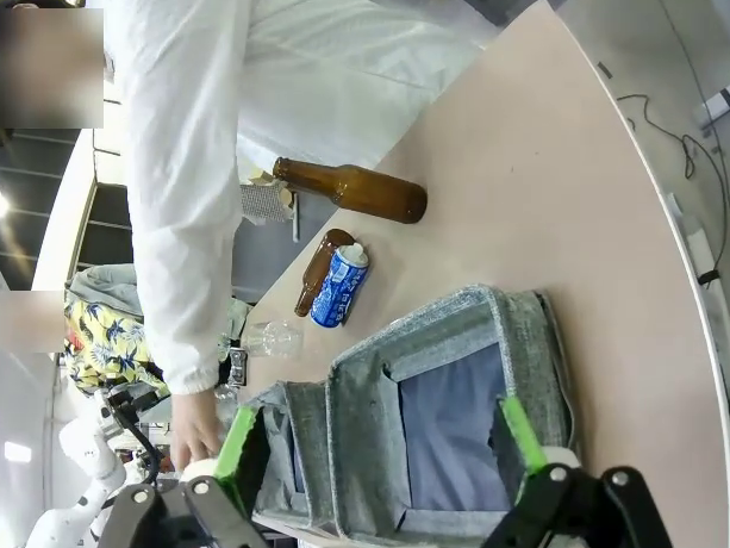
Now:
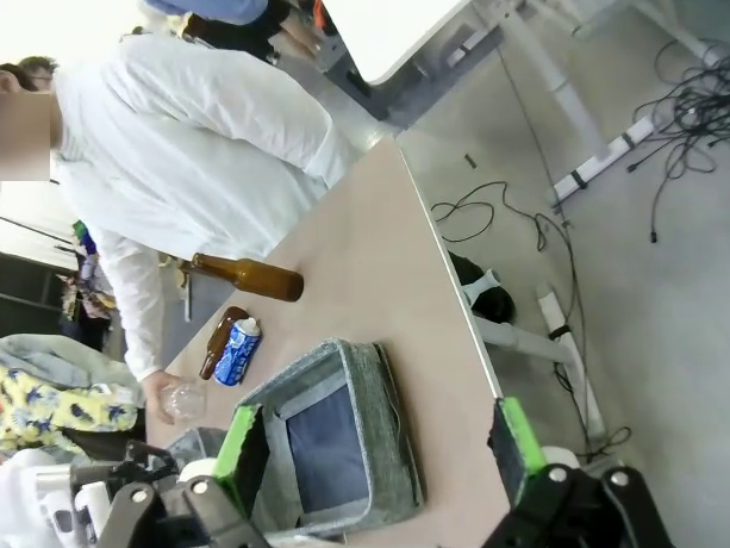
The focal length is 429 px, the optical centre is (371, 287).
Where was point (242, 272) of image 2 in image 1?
[343, 183]
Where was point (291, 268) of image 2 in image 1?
[411, 179]
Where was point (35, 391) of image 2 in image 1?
[116, 325]
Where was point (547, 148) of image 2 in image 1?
[693, 60]
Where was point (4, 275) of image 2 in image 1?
[105, 205]
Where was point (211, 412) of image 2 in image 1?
[307, 357]
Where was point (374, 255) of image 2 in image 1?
[533, 162]
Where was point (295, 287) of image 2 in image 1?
[415, 204]
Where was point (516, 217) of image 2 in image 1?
[660, 136]
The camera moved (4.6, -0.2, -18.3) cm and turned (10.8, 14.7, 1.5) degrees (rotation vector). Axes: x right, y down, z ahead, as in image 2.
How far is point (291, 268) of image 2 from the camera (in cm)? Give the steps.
Same point in image 1: (411, 179)
Lens distortion: small
With the camera's turn undone = (411, 179) rotated by (-10.8, -14.7, -1.5) degrees = (299, 262)
Parallax in x = 299 - 291 = 8 px, too small to triangulate
Depth by eye ≈ 77.0 cm
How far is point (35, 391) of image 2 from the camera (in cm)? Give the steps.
Same point in image 1: (116, 325)
Lens distortion: too large to triangulate
Depth by eye ≈ 107.3 cm
